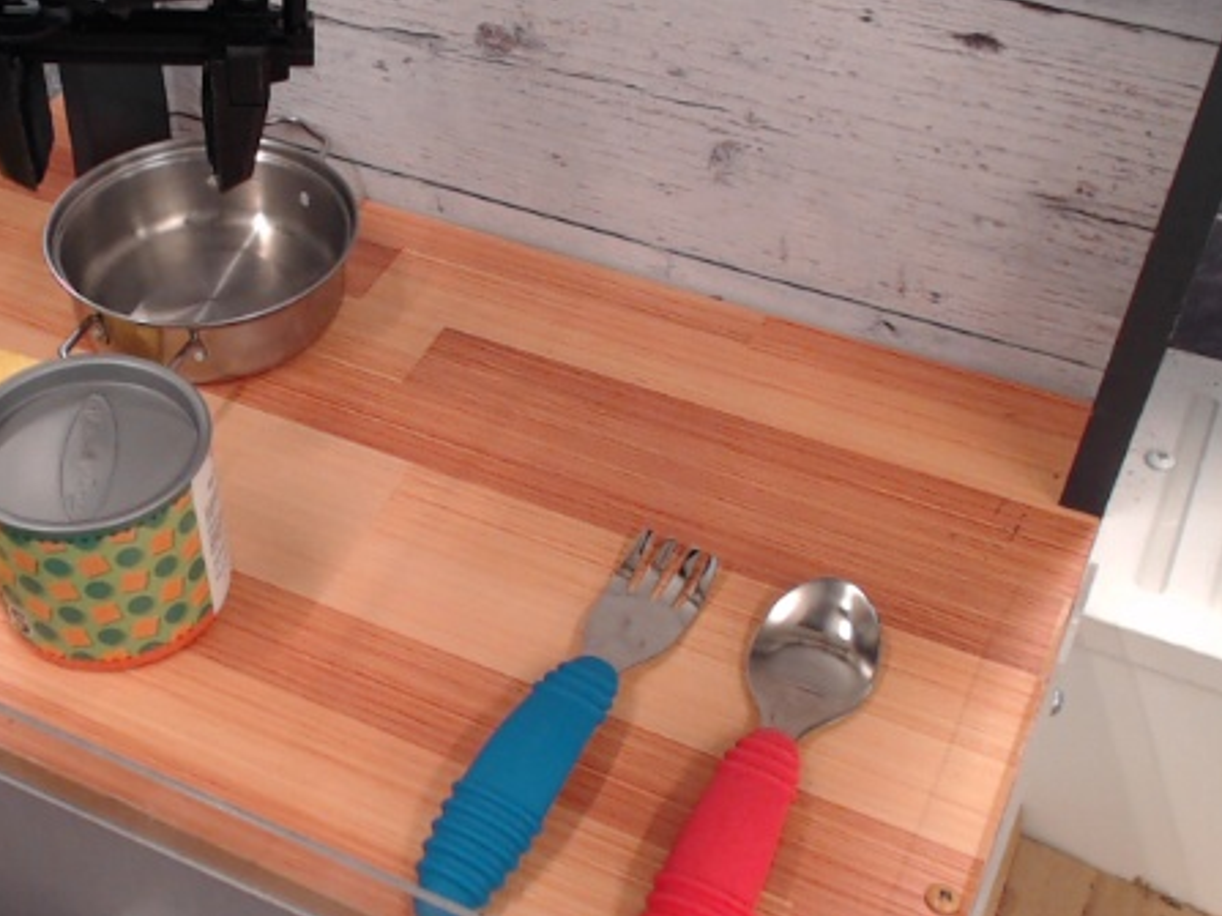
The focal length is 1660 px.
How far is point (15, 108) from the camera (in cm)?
43.0
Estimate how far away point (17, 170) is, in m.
0.451
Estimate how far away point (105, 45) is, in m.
0.426
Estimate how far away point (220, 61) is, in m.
0.419
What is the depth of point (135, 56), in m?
0.429
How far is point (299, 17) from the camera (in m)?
0.425
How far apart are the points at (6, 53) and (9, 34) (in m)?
0.007
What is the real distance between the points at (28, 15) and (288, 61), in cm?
6.7
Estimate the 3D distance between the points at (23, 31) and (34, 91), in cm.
3.1
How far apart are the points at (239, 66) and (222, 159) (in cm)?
3.4
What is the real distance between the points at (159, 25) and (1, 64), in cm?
4.1
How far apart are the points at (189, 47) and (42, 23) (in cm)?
3.8
